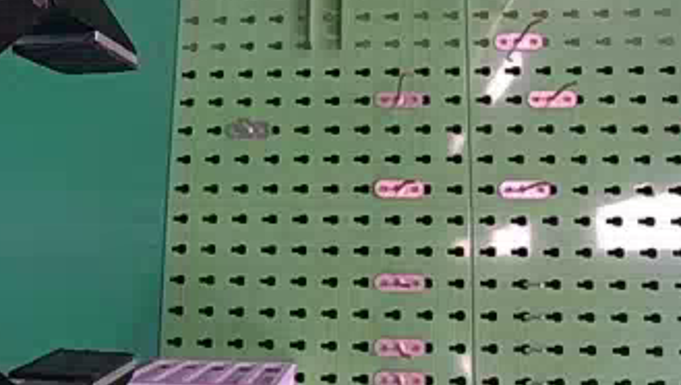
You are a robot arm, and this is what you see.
**Please give distance of the point at (135, 199) from the green pegboard at (468, 208). No need to be exact.**
0.50 metres

**Please give distance of the point at (131, 125) from the point at (545, 69). No need to be exact.**
0.67 metres

**Please give distance of the point at (375, 52) from the point at (301, 284). No need to be exact.**
0.41 metres

**Please give distance of the point at (166, 121) from the point at (87, 79). No need to be exact.**
0.20 metres

